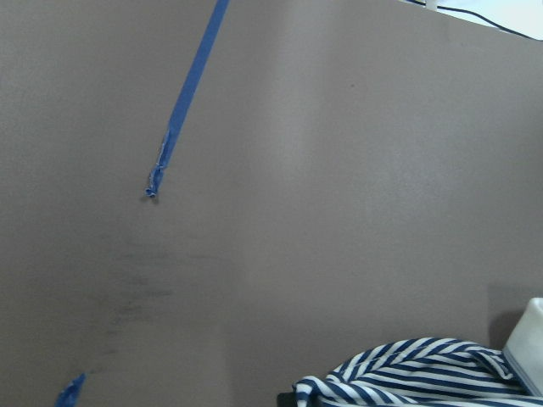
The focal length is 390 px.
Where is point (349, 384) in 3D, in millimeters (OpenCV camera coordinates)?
(42, 98, 215)

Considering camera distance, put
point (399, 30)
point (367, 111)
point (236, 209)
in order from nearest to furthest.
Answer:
point (236, 209) < point (367, 111) < point (399, 30)

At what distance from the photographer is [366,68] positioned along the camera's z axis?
0.33 metres

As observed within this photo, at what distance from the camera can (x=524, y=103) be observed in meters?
0.34

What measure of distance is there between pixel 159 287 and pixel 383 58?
0.850ft

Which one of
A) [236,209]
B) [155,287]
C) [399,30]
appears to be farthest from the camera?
[399,30]

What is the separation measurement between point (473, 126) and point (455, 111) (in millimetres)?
19

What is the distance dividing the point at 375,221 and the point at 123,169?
0.17 metres

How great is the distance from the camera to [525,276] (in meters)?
0.27

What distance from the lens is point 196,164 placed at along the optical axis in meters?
0.27

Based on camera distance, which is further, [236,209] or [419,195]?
[419,195]

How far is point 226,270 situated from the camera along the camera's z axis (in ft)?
0.80

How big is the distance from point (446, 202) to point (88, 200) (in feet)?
0.81

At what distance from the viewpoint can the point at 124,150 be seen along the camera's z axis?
10.50 inches

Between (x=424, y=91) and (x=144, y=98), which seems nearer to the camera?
(x=144, y=98)

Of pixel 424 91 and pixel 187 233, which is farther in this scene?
pixel 424 91

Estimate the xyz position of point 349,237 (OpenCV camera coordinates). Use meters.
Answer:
(0.053, 0.022, 0.266)

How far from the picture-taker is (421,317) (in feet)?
0.83

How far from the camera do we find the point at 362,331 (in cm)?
24.3

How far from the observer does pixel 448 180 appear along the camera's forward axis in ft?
0.97

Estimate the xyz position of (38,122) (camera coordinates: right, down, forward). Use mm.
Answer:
(-158, -56, 266)

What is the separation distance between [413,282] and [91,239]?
0.676ft

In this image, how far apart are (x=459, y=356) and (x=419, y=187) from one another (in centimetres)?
11.7
